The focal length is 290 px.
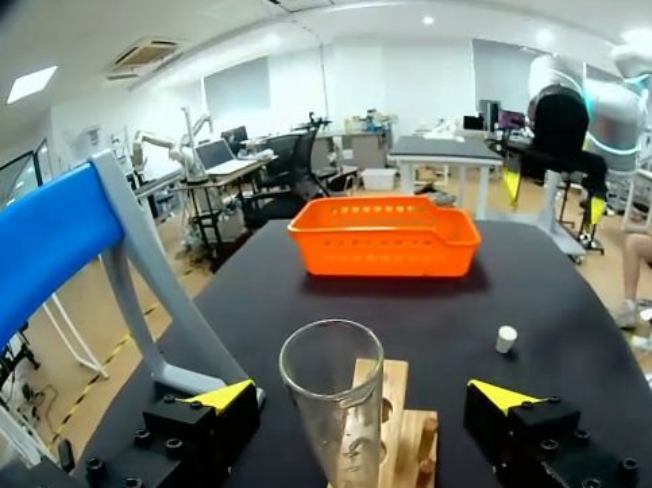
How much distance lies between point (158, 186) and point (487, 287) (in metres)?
3.031

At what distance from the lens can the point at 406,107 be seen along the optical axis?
4459 millimetres

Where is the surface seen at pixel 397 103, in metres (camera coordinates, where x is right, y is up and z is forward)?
(1.159, 2.497, 4.463)

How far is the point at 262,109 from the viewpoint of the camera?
527.0cm

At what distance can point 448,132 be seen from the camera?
2.318 meters

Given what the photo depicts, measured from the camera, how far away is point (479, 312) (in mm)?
337

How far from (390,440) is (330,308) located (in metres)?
0.261

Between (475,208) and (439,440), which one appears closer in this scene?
(439,440)

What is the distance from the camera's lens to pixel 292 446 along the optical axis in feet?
0.699

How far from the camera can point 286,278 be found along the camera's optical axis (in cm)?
47.9

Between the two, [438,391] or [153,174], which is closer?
[438,391]

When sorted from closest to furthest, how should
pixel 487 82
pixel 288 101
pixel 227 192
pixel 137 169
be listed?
pixel 137 169
pixel 227 192
pixel 487 82
pixel 288 101

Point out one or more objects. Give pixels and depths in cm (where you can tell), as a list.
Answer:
- rack [408, 483]: 15.3 cm
- glass test tube [334, 401]

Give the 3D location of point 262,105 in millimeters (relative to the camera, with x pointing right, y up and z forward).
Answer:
(-1327, 2810, 5230)

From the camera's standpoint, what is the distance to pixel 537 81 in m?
0.284

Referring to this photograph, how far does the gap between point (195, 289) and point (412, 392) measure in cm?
210.8

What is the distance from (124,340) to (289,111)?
4.833 m

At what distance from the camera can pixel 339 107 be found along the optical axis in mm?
4759
